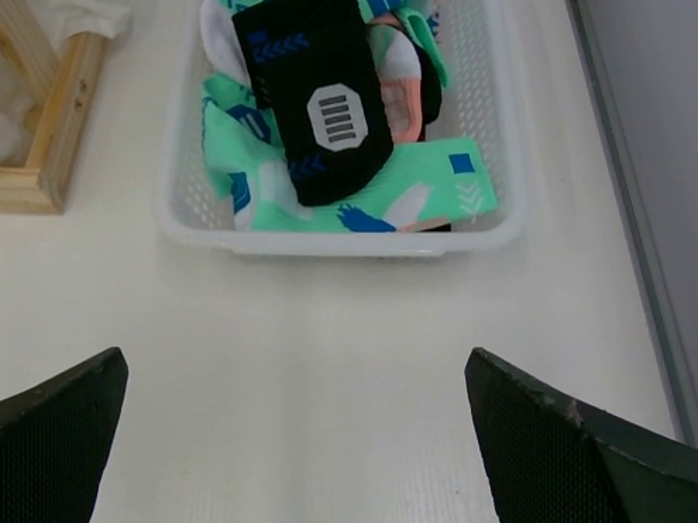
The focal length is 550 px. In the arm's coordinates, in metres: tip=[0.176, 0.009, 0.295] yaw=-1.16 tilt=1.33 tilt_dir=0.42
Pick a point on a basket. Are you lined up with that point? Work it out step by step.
Basket: at (478, 100)
Where the gripper would land if lowered straight down: (313, 478)
Error right in the picture ≈ 0.138 m
Error up in the picture ≈ 0.282 m
Picture right, in the arm's axes = (cos(yaw), sin(yaw)) = (cos(-1.16), sin(-1.16)) = (0.399, -0.917)
Picture up, in the arm's axes = (-sin(yaw), cos(yaw)) = (0.917, 0.399)
Move = error right * picture right + error up * picture up = 0.138 * (0.399, -0.917) + 0.282 * (0.917, 0.399) = (0.314, -0.014) m
Target = tip + move = (0.176, 0.009) + (0.314, -0.014) = (0.490, -0.005) m
Distance to move = sqrt(0.314^2 + (-0.014)^2) = 0.314 m
Lined up (within 0.02 m)? 0.314 >= 0.02, so no
